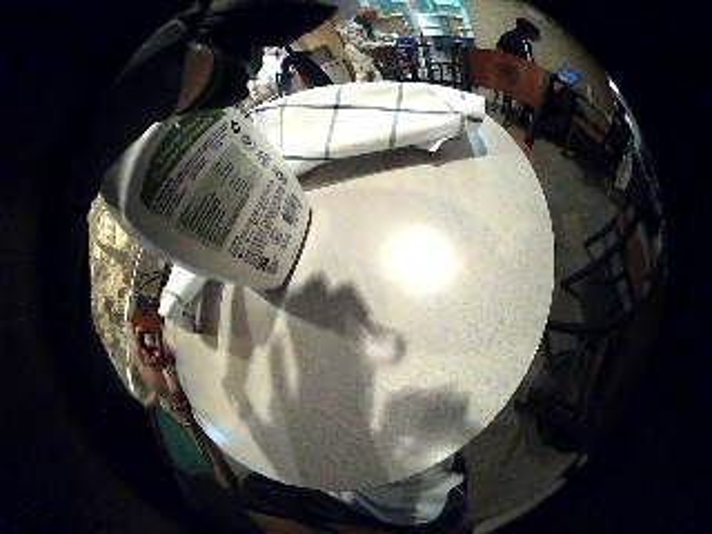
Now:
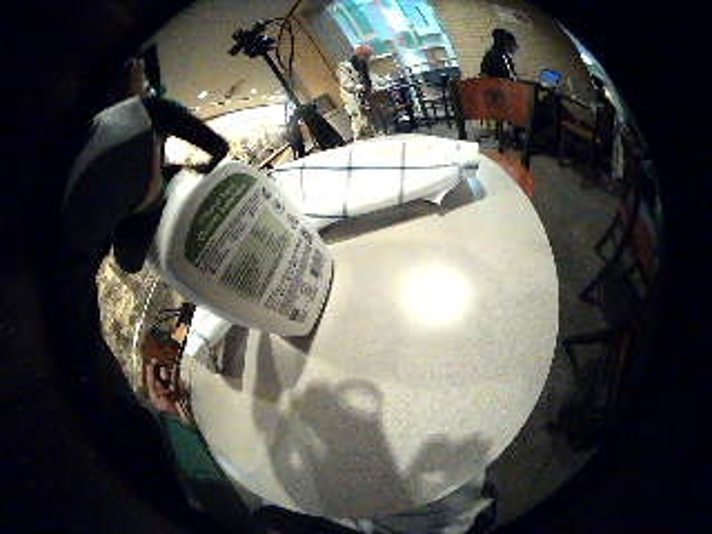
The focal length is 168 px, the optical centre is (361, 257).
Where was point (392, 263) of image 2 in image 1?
[376, 212]
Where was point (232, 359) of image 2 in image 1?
[209, 318]
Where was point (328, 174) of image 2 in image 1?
[311, 112]
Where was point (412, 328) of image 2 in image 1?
[392, 283]
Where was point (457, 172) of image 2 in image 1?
[458, 121]
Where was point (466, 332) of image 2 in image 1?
[451, 294]
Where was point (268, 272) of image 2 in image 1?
[231, 215]
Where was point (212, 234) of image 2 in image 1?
[169, 172]
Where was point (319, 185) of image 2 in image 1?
[300, 124]
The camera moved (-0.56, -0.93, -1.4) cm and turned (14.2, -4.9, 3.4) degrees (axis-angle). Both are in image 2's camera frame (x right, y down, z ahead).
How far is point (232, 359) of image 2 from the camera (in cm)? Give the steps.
Same point in image 1: (209, 318)
Lens distortion: too large to triangulate
Depth ≈ 16.2 cm
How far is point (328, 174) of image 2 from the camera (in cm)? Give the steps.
Same point in image 1: (311, 112)
Lens distortion: too large to triangulate
Depth ≈ 17.1 cm
